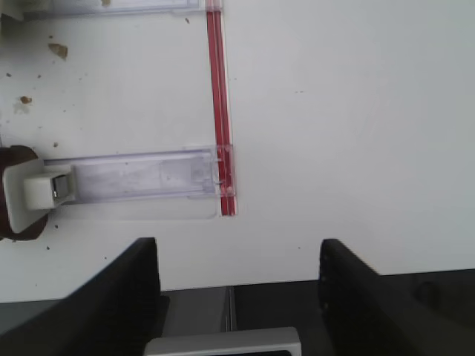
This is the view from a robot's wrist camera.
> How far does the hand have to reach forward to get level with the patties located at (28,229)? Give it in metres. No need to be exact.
0.10
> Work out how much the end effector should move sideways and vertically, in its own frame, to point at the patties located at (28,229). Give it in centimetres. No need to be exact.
left by 13 / down by 5
